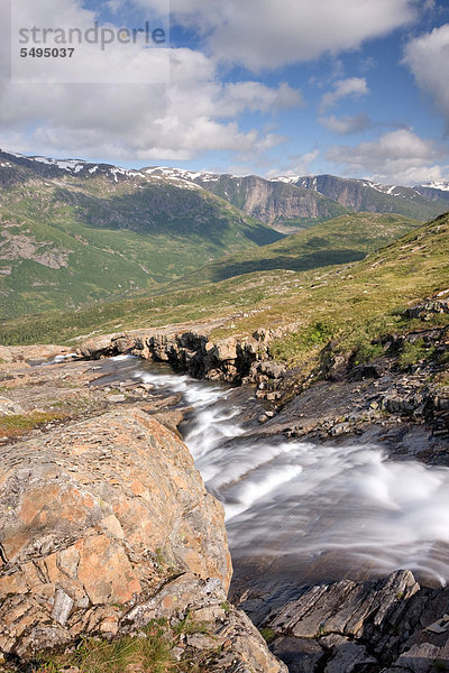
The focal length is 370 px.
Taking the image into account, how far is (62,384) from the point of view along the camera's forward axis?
60.8m

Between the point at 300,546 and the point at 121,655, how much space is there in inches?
426

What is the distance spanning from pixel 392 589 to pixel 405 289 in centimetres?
6158

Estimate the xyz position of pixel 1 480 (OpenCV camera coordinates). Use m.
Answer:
(-5.80, 3.75, 9.52)

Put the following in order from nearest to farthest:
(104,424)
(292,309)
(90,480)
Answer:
(90,480) → (104,424) → (292,309)

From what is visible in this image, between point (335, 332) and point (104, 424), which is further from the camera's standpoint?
point (335, 332)

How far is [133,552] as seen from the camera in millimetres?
10000

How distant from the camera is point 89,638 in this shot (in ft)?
25.2

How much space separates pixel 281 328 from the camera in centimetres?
5266

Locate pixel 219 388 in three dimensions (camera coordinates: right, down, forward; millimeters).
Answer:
(-721, 7446, 52156)

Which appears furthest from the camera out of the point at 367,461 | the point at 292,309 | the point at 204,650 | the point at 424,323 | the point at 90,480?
the point at 292,309

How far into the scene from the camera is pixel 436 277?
72.6 m

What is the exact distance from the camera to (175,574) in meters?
10.2

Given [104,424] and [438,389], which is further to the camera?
[438,389]

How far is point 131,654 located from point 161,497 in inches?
195

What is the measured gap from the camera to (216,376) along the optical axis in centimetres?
5672

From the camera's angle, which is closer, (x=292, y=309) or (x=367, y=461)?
(x=367, y=461)

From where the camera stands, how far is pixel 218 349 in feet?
176

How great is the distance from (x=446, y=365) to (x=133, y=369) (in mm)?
57626

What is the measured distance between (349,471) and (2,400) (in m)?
24.0

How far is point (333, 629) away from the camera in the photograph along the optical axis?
11.0 m

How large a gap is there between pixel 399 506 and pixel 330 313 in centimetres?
4107

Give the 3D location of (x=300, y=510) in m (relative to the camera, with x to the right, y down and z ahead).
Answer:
(4.01, 9.24, 19.36)
